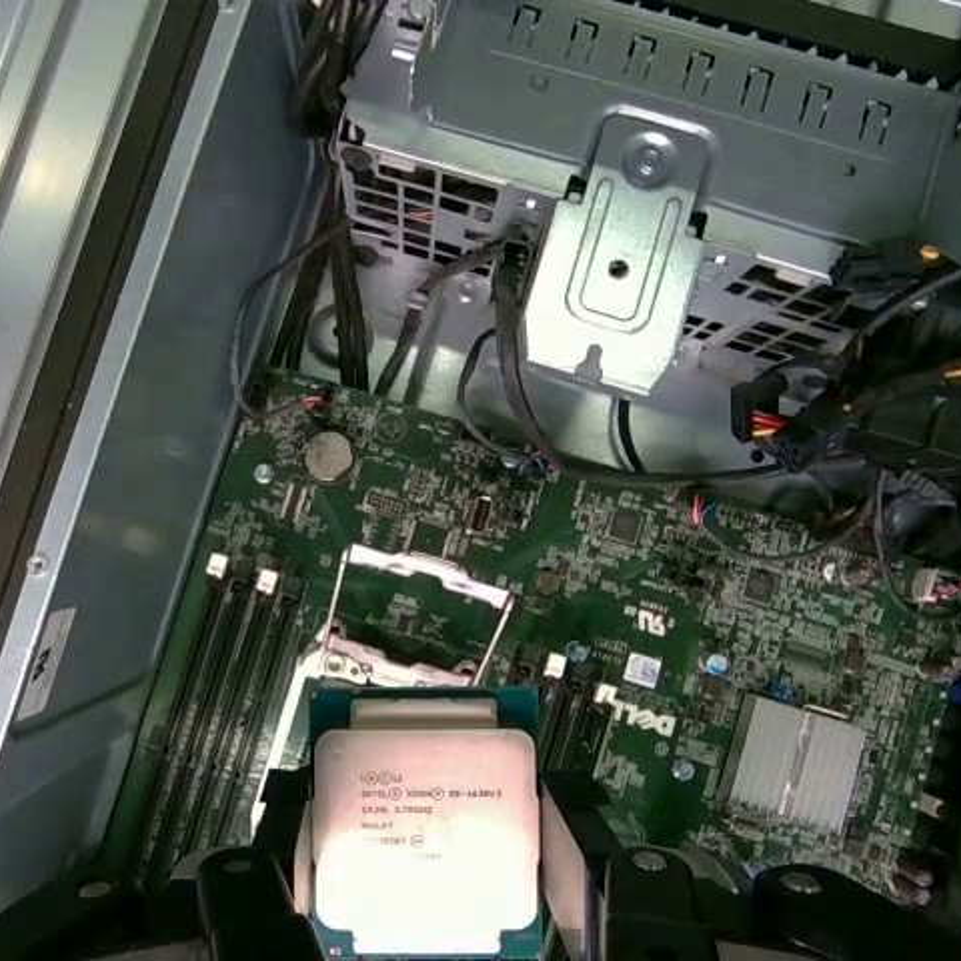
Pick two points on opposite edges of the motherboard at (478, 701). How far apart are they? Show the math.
Actual size ≈ 30.4 cm
Edge pixels: (175, 616), (917, 825)
Size in pixels = √((917 - 175)² + (825 - 616)²) = 771 px
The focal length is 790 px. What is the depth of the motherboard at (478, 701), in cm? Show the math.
Distance = focal length · actual size / size in pixels = 790 · 30.4 / 771 = 31.1 cm
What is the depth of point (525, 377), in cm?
34.0
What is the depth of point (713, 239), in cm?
24.7
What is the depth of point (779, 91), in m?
0.247
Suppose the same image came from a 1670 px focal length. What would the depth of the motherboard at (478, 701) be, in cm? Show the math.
Distance = focal length · actual size / size in pixels = 1670 · 30.4 / 771 = 65.8 cm
